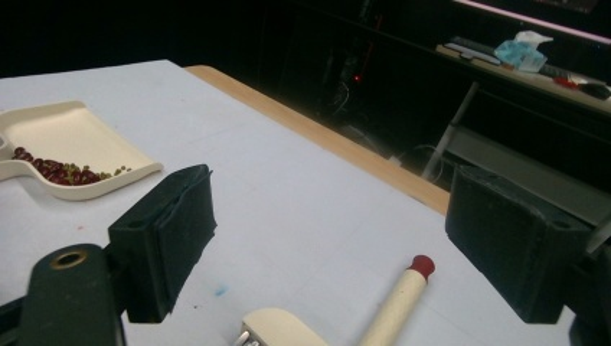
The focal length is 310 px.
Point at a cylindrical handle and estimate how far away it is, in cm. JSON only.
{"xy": [385, 327], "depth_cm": 24.1}
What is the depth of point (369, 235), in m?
0.347
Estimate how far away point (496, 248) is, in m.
0.078
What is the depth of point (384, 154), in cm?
190.6
